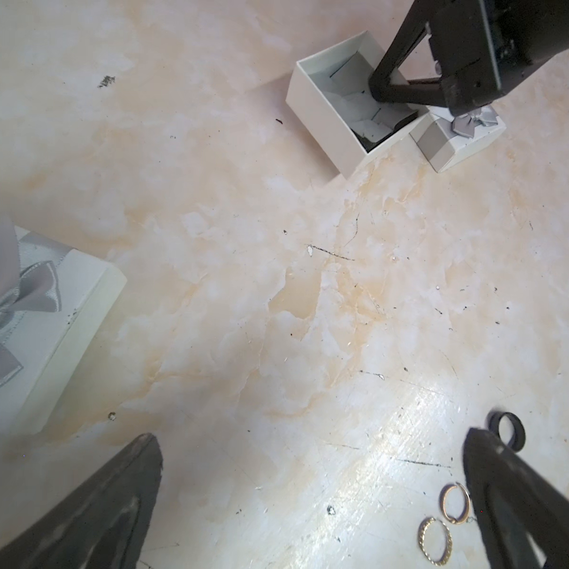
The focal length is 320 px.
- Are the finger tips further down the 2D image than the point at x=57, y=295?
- Yes
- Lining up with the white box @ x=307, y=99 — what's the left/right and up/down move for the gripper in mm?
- Left: 2 mm; up: 88 mm
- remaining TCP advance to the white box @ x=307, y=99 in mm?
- About 186 mm
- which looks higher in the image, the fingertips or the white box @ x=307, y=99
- The white box @ x=307, y=99
